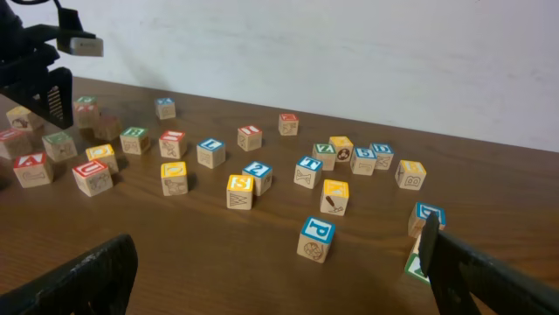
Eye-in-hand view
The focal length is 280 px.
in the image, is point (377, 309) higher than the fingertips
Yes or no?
No.
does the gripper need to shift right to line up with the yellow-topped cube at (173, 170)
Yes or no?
No.
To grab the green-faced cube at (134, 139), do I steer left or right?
Left.
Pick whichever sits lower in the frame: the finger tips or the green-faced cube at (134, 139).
The finger tips.
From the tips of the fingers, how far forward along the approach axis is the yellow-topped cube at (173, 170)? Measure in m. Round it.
0.24 m.
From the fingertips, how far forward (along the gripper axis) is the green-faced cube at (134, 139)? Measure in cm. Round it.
31 cm.
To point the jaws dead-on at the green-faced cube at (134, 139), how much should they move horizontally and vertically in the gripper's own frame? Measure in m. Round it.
Left 0.21 m, then down 0.08 m.
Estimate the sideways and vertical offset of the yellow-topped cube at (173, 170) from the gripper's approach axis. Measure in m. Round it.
Left 0.13 m, then down 0.09 m.
